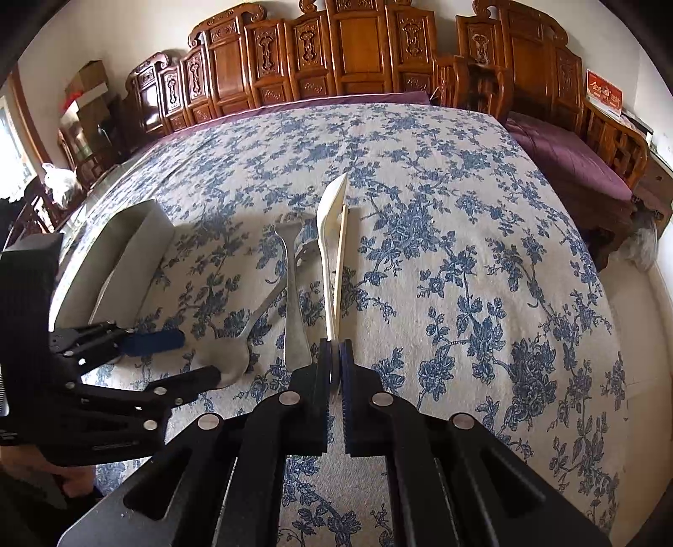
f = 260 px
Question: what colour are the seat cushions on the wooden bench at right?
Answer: Purple

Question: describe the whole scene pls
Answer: A black two-fingered gripper reaches over a cloth-covered table with several utensils lying near the middle and a pale open container on the left. A second black device with a hand near it is at the left edge. Carved wooden seating lines the back of the room, with some boxes in the far left corner.

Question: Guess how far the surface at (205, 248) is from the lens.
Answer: 26.7 cm

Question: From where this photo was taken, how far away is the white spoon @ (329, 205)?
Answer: 18.3 cm

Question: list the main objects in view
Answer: A table with a patterned cloth, some utensils, a pale open container, carved wooden seats, cardboard boxes, a red and white box or card, and black gripper hardware.

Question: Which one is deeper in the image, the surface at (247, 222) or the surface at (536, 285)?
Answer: the surface at (247, 222)

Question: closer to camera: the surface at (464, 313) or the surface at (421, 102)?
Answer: the surface at (464, 313)

